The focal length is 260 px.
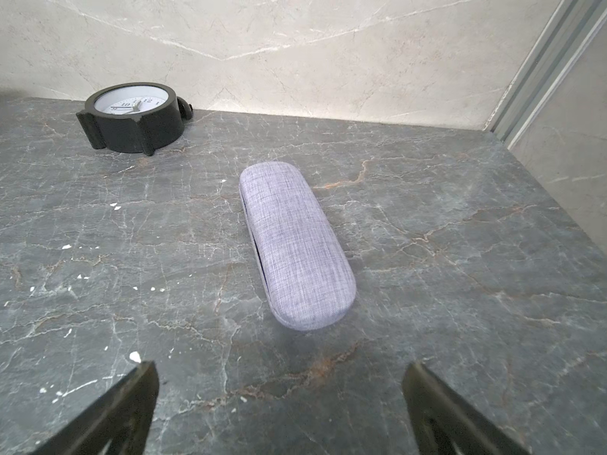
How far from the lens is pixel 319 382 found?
163mm

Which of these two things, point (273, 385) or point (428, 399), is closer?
point (428, 399)

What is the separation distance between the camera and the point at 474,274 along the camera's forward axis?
0.230 meters

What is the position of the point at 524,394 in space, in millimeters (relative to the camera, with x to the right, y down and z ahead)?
(141, 100, 174)

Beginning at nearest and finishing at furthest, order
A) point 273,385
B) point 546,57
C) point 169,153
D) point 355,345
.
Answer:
point 273,385, point 355,345, point 169,153, point 546,57

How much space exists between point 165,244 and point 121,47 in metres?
0.335

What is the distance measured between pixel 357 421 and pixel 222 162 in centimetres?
27.0

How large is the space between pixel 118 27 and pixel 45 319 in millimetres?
382

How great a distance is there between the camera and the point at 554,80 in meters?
0.368

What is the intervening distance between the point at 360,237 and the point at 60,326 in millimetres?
242

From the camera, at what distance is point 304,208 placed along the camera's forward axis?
0.208m

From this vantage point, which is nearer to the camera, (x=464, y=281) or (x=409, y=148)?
(x=464, y=281)

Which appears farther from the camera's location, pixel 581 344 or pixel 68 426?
pixel 581 344

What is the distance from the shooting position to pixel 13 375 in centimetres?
14.4

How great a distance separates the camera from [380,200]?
0.281 meters

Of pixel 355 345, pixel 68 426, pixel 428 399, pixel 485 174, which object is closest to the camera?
pixel 68 426

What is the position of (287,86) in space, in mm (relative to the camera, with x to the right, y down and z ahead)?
(-26, -206, 401)

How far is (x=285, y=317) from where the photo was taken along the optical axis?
0.163m

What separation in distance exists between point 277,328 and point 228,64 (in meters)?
0.368

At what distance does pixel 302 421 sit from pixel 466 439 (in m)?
0.109

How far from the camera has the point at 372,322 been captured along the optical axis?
0.629 ft

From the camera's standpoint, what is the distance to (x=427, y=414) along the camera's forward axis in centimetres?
8.2

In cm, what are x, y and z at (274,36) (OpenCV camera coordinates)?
(-4.1, -25.2, 35.9)
